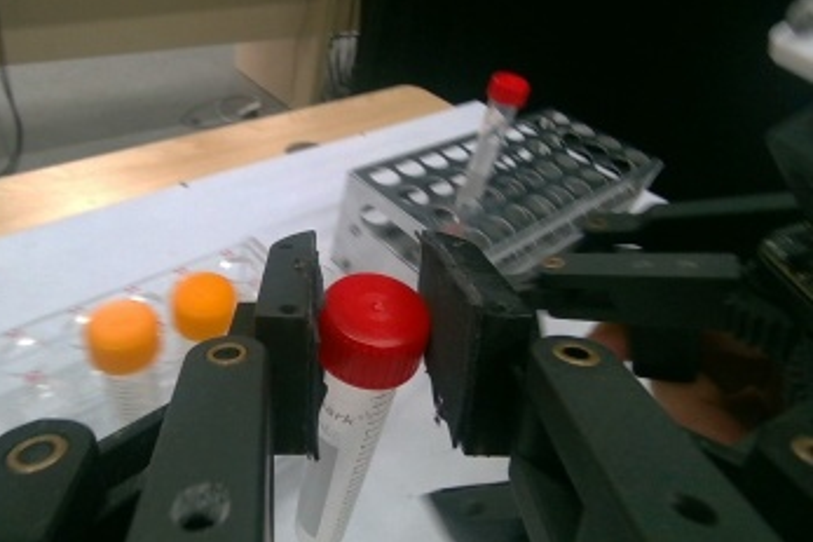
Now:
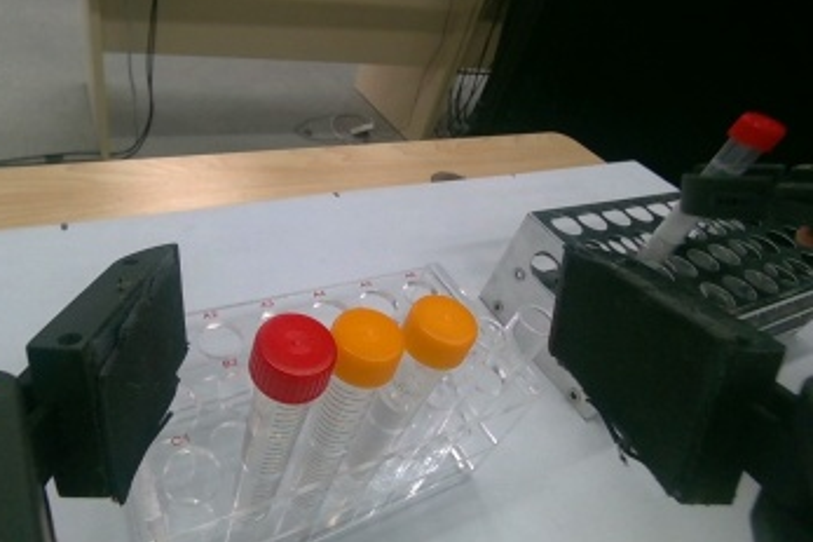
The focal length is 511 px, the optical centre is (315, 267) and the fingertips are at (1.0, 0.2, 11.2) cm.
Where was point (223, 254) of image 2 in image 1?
[67, 266]
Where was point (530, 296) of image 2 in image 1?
[369, 250]
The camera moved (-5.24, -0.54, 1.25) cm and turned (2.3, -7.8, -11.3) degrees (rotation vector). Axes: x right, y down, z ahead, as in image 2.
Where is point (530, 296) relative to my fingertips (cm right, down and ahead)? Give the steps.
In image 1: (369, 250)
Lens distortion: small
With the camera's turn undone = (369, 250) rotated by (-2.3, 7.8, 11.3) degrees = (441, 288)
Parallax in x = 441 - 530 = -89 px
Pixels from centre = 441 - 315 = 126 px
Depth = (focal length * move right - pixels from centre * move ahead) / parallax = (511 * (-5.24) - 126 * 1.25) / (-89) = (-2677.64 - 157.5) / (-89) = -2835.14 / (-89) = 31.9 cm
Right of the camera = (x - centre x) * depth / focal length = (530 - 315) * 31.9 / 511 = 13.4 cm
Down from the camera = (y - centre y) * depth / focal length = (296 - 267) * 31.9 / 511 = 1.8 cm
Offset = (right, down, depth) - fingertips = (13.4, 1.8, 31.9) - (1.0, 0.2, 11.2) = (12.4, 1.6, 20.7) cm
Between the fingers? no
